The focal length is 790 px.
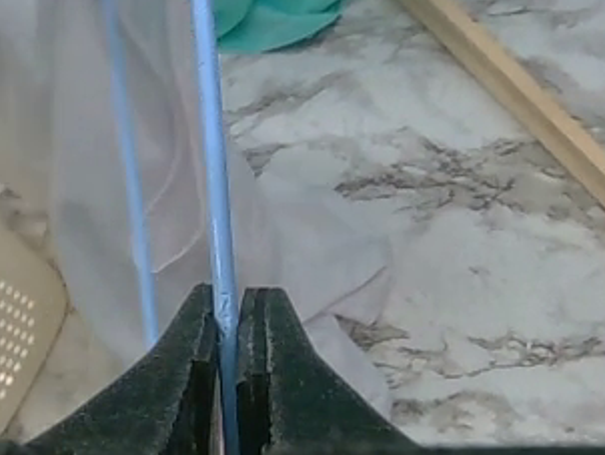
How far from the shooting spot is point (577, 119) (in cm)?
58.8

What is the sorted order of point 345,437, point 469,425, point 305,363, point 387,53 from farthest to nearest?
point 387,53
point 469,425
point 305,363
point 345,437

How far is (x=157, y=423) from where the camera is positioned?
8.4 centimetres

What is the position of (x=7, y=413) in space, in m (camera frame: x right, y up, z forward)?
(-0.210, -0.132, 0.554)

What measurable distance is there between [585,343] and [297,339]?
0.451 m

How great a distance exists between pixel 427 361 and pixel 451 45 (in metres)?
0.249

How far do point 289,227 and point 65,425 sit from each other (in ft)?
1.679

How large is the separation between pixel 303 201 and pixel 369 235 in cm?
5.9

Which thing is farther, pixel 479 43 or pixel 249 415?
pixel 479 43

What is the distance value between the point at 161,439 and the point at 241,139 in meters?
0.566

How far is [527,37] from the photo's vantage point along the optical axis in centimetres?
62.6

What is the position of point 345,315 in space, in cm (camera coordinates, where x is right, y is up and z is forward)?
(3.0, -6.2, 56.0)

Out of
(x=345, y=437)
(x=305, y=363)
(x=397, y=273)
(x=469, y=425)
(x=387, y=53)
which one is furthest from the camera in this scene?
(x=387, y=53)

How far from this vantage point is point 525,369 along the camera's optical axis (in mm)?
521

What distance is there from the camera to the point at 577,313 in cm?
53.0

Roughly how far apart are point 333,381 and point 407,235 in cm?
48.4

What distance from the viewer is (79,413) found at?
3.42 inches

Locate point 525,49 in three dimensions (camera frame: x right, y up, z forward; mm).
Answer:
(175, 140, 621)

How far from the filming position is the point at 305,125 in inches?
24.81

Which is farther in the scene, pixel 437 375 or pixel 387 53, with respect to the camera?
pixel 387 53

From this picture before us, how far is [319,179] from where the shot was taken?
1.994ft

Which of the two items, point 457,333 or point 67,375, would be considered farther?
point 67,375

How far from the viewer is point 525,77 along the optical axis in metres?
0.559
